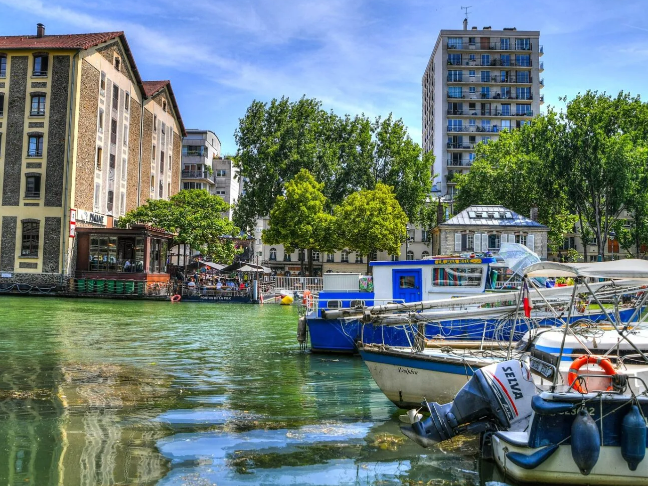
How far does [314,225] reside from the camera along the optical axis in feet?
184

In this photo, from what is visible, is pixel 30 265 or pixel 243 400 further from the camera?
pixel 30 265

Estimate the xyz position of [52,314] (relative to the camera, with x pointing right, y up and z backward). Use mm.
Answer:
(-13426, -3521, -33643)

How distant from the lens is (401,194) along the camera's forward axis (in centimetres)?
6681

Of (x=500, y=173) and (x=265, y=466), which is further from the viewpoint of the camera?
(x=500, y=173)

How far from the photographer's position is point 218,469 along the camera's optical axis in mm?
9205

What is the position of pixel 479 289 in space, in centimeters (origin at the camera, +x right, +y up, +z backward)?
(512, -152, -2305)

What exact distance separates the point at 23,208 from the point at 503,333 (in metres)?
40.5

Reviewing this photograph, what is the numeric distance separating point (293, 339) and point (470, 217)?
3548 centimetres

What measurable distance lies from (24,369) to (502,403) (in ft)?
38.6

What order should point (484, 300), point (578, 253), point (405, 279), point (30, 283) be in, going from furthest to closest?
point (578, 253) → point (30, 283) → point (405, 279) → point (484, 300)

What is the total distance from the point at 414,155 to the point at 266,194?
15.0 metres

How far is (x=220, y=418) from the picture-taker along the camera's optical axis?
12.2 metres

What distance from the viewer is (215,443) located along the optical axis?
10463 mm

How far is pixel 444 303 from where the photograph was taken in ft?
46.7

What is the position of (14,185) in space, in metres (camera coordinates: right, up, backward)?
(-22.74, 4.19, -49.58)

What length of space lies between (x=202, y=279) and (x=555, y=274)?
1726 inches

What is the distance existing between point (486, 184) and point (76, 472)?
201 ft

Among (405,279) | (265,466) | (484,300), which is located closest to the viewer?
(265,466)

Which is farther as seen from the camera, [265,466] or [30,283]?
[30,283]

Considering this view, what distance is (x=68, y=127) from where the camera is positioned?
49.1m

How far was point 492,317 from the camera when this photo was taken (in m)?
15.0

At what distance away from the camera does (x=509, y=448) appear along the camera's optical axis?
9.03 meters
